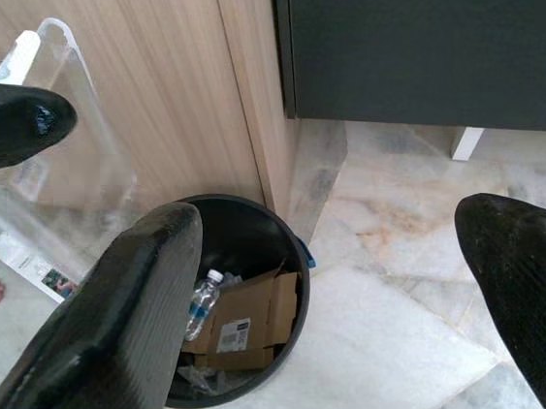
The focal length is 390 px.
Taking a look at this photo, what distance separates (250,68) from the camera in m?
0.461

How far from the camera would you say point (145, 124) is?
22.19 inches

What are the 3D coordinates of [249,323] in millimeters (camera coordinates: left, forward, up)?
(37, 626, -189)

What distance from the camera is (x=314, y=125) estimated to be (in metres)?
0.991

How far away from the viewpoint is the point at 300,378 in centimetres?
69.9

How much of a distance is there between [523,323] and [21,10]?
534mm

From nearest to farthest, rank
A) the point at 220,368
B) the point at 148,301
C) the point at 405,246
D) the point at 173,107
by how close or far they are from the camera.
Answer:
the point at 148,301
the point at 173,107
the point at 220,368
the point at 405,246

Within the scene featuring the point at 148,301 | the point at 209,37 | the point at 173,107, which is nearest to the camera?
the point at 148,301

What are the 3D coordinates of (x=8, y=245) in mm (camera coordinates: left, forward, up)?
(585, 885, -91)

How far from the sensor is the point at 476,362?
2.232 ft

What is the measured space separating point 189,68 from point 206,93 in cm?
4.0

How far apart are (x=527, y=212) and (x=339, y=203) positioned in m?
0.804

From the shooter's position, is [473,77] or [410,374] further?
[410,374]

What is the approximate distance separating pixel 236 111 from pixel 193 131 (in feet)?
0.271

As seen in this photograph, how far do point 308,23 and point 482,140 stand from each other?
590mm

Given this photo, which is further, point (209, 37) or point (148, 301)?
point (209, 37)

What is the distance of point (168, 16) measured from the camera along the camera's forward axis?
1.336ft

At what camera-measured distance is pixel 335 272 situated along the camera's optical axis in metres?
0.793

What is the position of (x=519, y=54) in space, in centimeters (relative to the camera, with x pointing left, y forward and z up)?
(-34.4, 53.0, 20.9)

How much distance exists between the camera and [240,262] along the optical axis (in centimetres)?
73.8

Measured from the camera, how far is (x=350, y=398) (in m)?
0.675

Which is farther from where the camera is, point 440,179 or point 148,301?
point 440,179

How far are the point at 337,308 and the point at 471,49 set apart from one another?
1.631 ft
